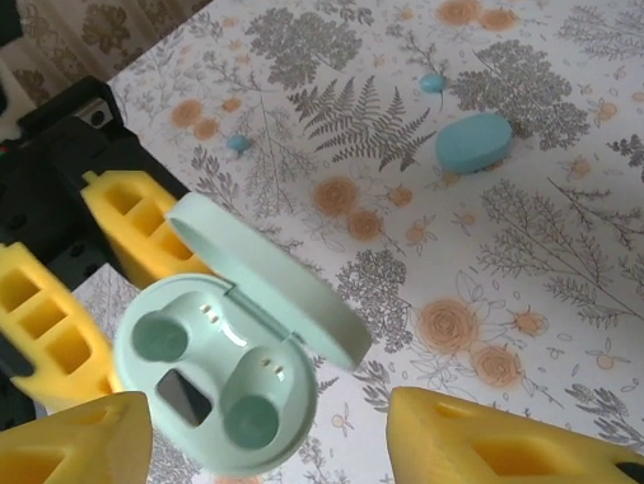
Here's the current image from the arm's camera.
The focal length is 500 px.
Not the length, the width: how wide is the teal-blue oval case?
I'd put it at 6.0cm.

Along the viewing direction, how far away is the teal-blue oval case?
Its depth is about 39.7cm.

